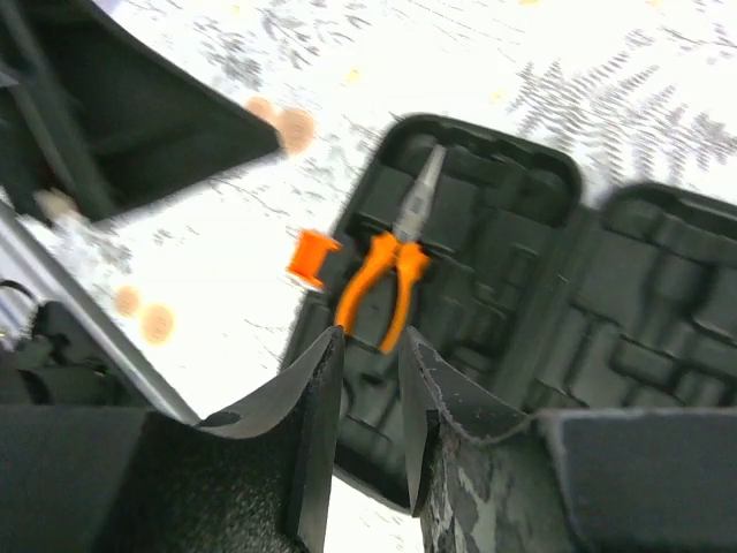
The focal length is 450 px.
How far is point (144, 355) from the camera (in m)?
0.389
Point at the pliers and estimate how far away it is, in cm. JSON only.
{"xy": [395, 248], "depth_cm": 31.4}
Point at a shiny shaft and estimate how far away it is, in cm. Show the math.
Pixel: (416, 207)
Edge pixels: (404, 242), (438, 144)
Apparent size = sqrt((438 - 404)^2 + (242 - 144)^2) = 104 px
Real size ≈ 7.6 cm
Distance = focal length * real size / apparent size = 450 * 7.6 / 104 = 32.9 cm
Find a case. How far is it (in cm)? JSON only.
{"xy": [559, 302], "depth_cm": 27.8}
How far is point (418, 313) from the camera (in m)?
0.315
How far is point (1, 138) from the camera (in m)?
0.132
